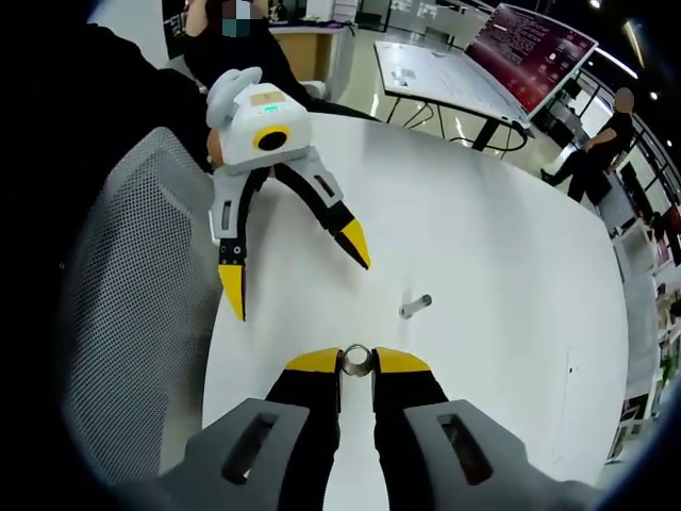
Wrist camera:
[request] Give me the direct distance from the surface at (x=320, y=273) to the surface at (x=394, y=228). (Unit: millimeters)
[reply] 116 mm
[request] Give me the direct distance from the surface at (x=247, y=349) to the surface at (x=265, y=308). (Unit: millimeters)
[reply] 52 mm
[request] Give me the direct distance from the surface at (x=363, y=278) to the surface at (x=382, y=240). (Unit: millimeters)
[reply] 60 mm
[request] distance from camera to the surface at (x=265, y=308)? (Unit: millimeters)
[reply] 234 mm
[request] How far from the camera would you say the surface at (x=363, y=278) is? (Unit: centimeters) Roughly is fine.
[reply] 26 cm
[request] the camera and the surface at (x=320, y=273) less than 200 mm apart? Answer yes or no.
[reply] no
